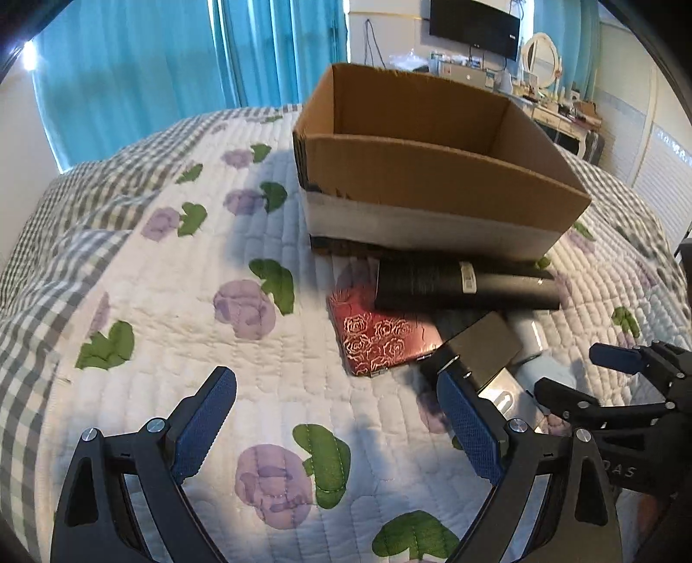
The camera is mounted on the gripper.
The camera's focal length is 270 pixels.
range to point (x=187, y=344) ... 13.8 cm
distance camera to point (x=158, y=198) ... 20.6 cm
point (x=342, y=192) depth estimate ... 15.1 cm
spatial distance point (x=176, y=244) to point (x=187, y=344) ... 8.6 cm
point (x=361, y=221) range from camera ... 17.2 cm
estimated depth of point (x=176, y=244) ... 17.6 cm
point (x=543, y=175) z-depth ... 17.4 cm
